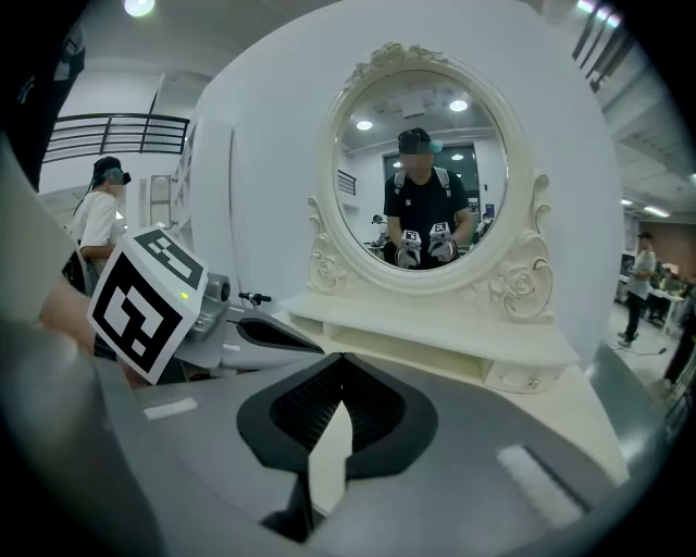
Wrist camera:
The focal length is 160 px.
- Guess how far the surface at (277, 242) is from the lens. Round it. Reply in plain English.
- From where the picture was taken, the surface at (277, 242) is about 69 centimetres away.
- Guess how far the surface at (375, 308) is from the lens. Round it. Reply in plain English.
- From where the picture was taken, the surface at (375, 308) is about 44 centimetres away.
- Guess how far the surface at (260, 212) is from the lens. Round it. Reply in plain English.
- From where the picture was taken, the surface at (260, 212) is about 73 centimetres away.
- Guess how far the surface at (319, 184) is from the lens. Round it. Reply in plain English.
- From where the picture was taken, the surface at (319, 184) is about 46 centimetres away.
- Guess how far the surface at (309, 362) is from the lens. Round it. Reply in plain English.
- From where the picture was taken, the surface at (309, 362) is about 9 centimetres away.
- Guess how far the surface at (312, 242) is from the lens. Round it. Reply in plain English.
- From where the picture was taken, the surface at (312, 242) is about 59 centimetres away.
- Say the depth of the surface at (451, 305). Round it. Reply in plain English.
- The distance between the lens and the surface at (451, 305) is 35 centimetres.
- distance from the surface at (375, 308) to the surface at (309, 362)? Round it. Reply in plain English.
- Measured in 3D, the distance from the surface at (375, 308) to the surface at (309, 362) is 37 centimetres.
